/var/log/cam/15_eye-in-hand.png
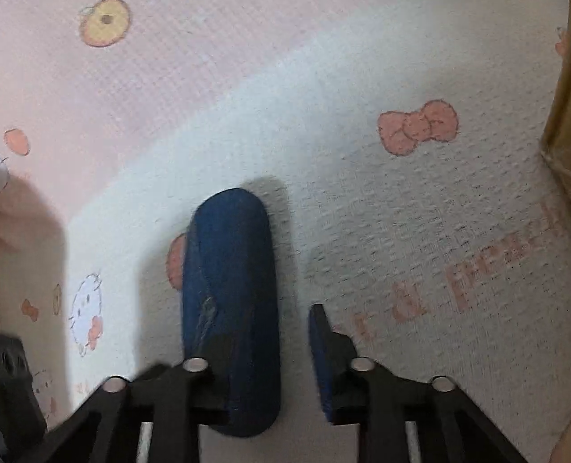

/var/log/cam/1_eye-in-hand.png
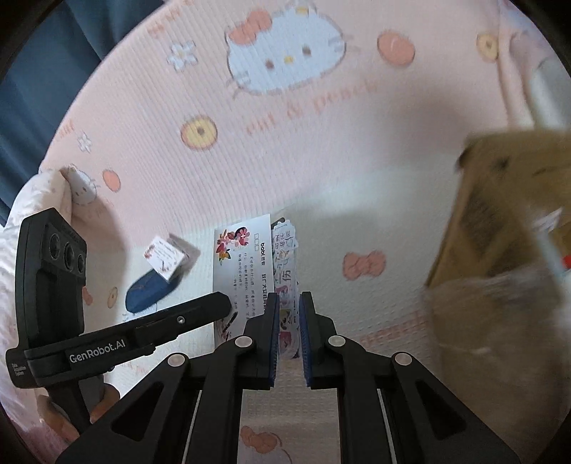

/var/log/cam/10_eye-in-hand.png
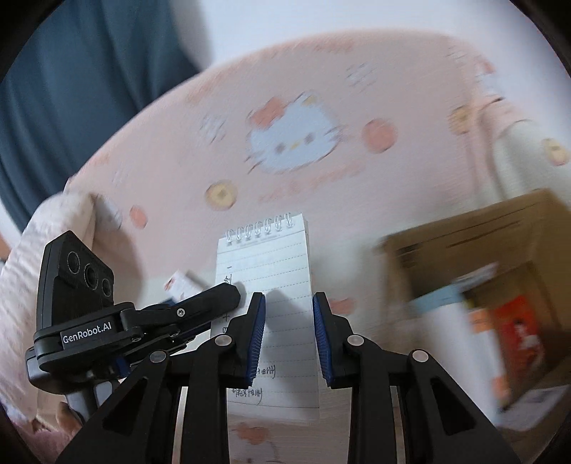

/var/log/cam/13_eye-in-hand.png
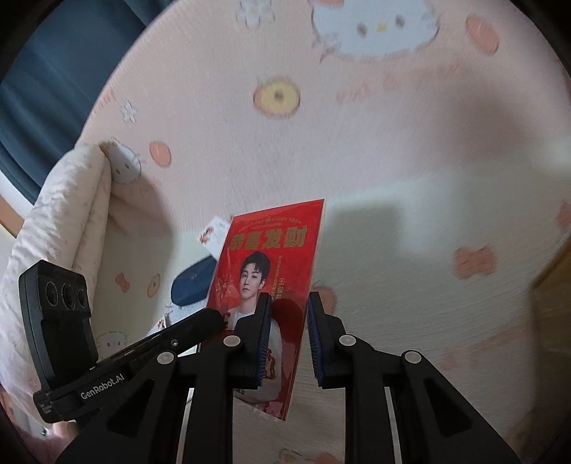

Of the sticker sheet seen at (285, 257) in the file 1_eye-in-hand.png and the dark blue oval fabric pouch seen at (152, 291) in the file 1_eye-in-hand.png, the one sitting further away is the dark blue oval fabric pouch.
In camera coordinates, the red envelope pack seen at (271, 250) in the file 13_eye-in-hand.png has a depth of 15.2 cm.
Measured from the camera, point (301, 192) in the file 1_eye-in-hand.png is 34.9 cm away.
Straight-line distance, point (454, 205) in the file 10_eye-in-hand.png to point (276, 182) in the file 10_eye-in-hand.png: 40.6 cm.
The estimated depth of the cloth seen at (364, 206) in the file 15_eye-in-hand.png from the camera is 14.0 cm.
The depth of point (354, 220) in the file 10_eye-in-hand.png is 43.1 cm.
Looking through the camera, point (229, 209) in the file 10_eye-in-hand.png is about 46.5 cm away.
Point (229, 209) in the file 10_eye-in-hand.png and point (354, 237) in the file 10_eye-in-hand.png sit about 27.2 cm from each other.
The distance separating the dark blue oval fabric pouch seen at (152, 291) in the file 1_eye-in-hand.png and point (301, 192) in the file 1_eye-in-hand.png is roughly 31.6 cm.
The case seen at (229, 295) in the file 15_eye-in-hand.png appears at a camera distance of 13.5 cm.
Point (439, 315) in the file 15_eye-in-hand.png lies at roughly 10.9 cm from the camera.
